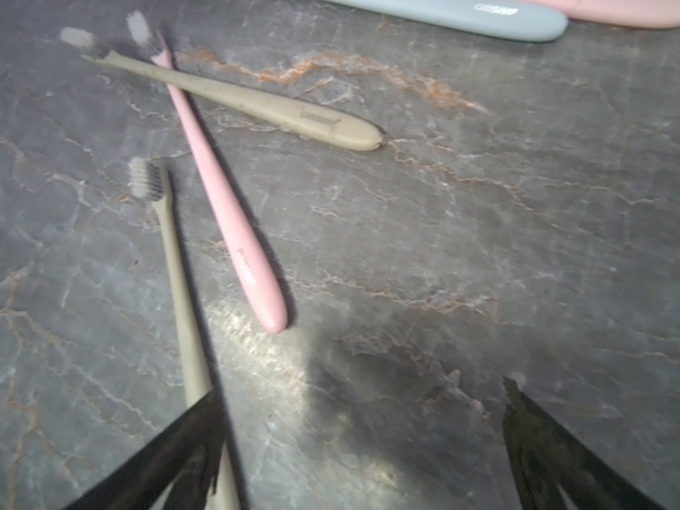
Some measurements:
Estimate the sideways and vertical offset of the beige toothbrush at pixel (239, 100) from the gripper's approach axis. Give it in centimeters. left 6 cm and up 9 cm
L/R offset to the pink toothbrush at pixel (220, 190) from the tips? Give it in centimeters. left 7 cm
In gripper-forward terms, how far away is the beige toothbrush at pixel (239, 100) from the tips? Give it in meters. approx. 0.10 m
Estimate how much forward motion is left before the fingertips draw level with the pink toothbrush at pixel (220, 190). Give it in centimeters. approx. 8 cm
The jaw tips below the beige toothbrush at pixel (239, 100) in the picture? yes
